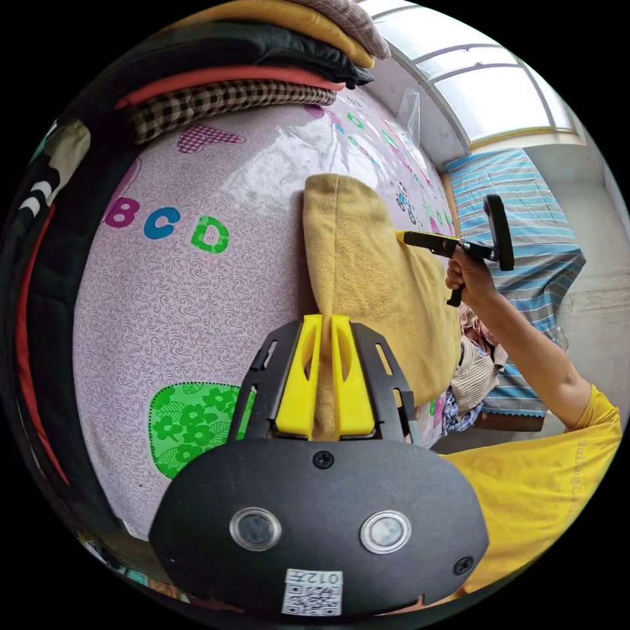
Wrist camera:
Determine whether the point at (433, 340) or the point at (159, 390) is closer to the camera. The point at (159, 390)
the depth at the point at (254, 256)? 9.3 inches
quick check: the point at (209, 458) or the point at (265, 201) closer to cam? The point at (209, 458)
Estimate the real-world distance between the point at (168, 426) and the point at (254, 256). 9.5 inches
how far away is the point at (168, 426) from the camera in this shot 5.6 inches
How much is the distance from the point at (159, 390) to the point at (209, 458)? 6.6 inches
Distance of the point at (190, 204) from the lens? 6.8 inches
